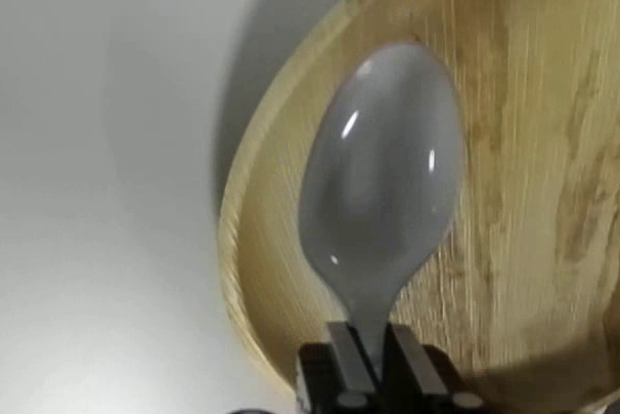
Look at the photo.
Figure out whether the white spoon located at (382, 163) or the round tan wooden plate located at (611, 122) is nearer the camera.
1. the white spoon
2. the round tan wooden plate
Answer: 1
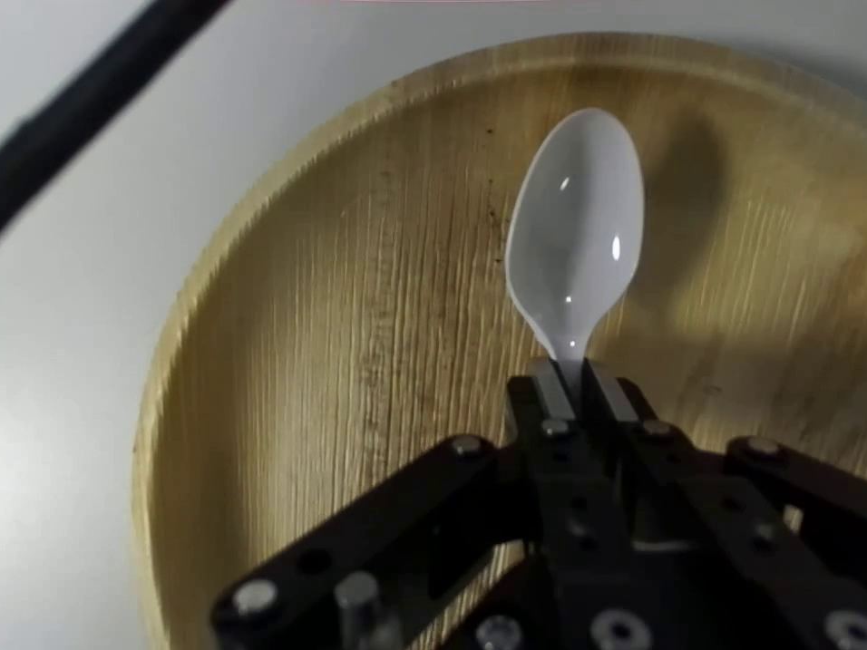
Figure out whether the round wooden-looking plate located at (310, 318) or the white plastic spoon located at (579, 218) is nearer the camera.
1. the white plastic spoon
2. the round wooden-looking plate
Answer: 1
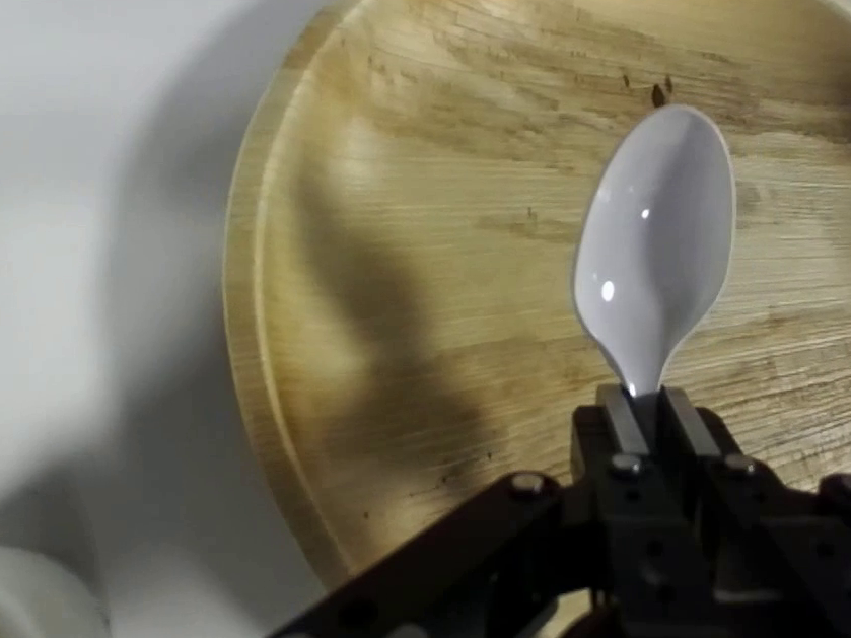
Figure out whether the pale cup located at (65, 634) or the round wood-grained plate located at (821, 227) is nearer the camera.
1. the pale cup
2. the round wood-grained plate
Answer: 1
